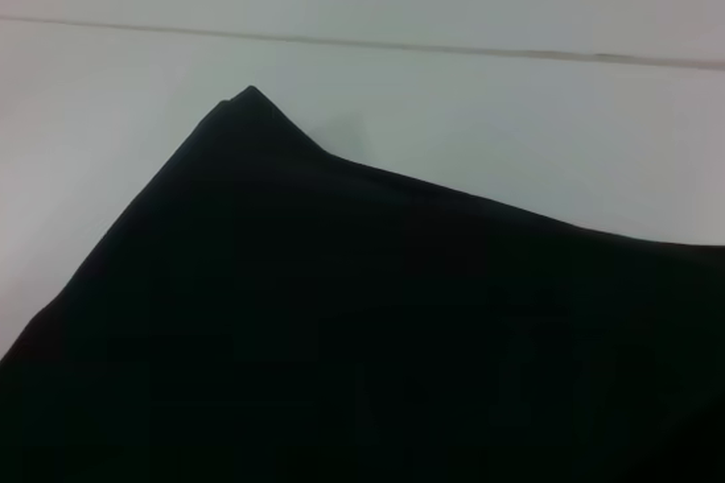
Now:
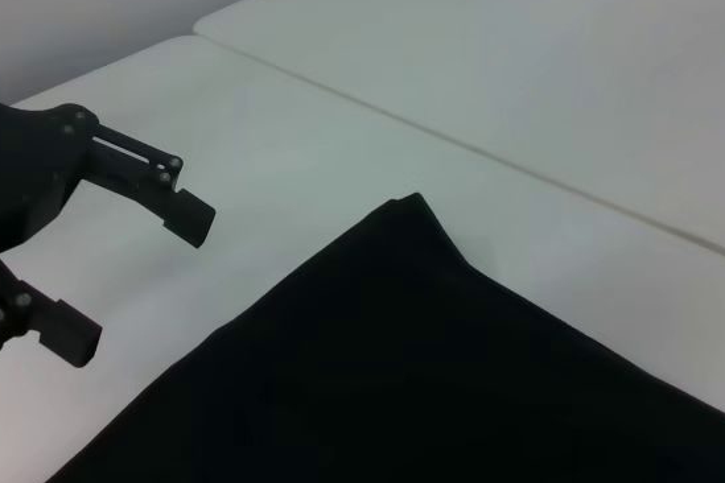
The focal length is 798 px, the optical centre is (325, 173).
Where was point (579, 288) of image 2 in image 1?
[447, 143]
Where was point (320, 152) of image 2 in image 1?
[131, 95]
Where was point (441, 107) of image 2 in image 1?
[252, 4]
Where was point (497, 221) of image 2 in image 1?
[342, 103]
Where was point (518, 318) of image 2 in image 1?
[392, 198]
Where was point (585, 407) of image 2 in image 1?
[490, 268]
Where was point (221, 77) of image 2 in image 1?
[1, 50]
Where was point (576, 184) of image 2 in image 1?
[414, 36]
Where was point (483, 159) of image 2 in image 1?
[311, 43]
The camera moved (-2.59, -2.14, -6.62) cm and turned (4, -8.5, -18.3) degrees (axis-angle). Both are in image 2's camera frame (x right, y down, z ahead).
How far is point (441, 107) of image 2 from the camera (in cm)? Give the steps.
Match in image 1: (252, 4)
Lens distortion: small
Without the rotation = (252, 4) rotated by (-4, 8.5, 18.3) degrees = (416, 65)
Shift in y = 65 - 107 = -42 px
Pixels from centre = 65 - 173 = -108 px
Depth = (focal length · move down - pixels from centre · move ahead) / shift = (798 · (-2.14) - (-108) · (-6.62)) / (-42) = (-1707.72 - 714.96) / (-42) = -2422.68 / (-42) = 57.7 cm
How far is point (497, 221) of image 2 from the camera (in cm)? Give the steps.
Match in image 1: (342, 103)
Lens distortion: small
Without the rotation = (342, 103) rotated by (-4, 8.5, 18.3) degrees = (472, 185)
Shift in y = 185 - 221 = -36 px
Pixels from centre = 185 - 173 = 12 px
Depth = (focal length · move down - pixels from centre · move ahead) / shift = (798 · (-2.14) - 12 · (-6.62)) / (-36) = (-1707.72 - (-79.44)) / (-36) = -1628.28 / (-36) = 45.2 cm
